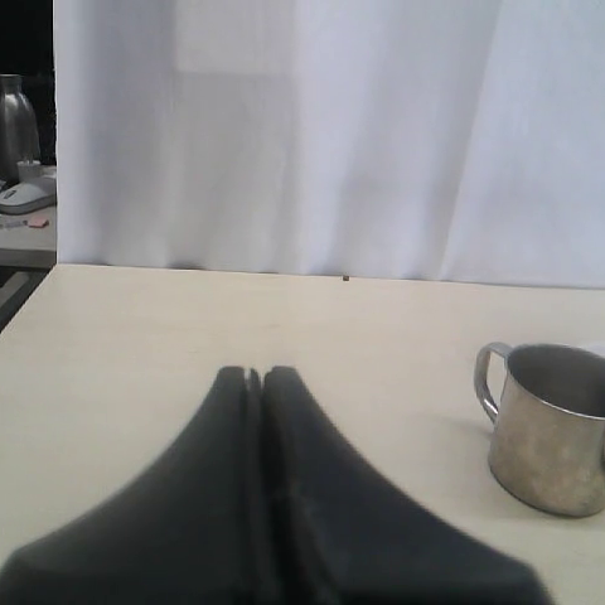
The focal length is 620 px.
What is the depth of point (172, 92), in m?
0.62
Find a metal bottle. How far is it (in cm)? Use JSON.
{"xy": [14, 129], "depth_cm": 95.1}
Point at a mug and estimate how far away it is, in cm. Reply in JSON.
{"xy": [564, 419], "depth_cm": 37.3}
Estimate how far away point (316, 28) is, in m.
0.59
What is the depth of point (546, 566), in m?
0.36
